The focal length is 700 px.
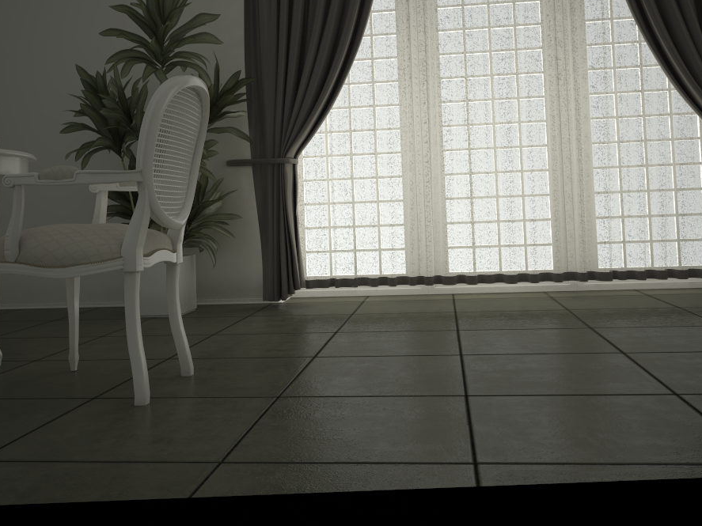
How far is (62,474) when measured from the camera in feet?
5.45

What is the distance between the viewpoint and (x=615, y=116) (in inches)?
172

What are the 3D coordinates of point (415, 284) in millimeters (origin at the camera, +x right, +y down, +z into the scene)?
(415, 136, 4569)

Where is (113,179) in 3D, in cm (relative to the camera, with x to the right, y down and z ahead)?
(-73, -26, 215)

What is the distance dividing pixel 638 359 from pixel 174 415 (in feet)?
5.38

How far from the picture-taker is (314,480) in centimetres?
156

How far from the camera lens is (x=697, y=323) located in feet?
10.9

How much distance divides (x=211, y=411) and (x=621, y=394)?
48.1 inches

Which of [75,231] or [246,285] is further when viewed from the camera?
[246,285]

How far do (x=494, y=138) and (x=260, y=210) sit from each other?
1.60 metres

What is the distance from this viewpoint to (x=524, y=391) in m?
2.22

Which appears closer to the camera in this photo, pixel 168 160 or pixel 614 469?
pixel 614 469

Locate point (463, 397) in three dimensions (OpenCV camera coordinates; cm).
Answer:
(34, 40, 217)

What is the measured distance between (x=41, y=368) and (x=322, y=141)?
2356 mm

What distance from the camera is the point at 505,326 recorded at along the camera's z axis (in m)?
3.44

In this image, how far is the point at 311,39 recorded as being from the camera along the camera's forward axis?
4321mm

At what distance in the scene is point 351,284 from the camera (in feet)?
15.1

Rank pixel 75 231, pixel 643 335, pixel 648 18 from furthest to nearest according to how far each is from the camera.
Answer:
pixel 648 18, pixel 643 335, pixel 75 231

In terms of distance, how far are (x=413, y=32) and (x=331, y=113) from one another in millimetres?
770

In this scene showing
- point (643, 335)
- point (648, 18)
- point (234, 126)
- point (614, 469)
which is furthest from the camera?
point (234, 126)

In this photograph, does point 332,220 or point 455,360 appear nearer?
point 455,360

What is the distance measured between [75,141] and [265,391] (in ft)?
10.8

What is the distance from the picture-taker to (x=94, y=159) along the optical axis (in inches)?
192
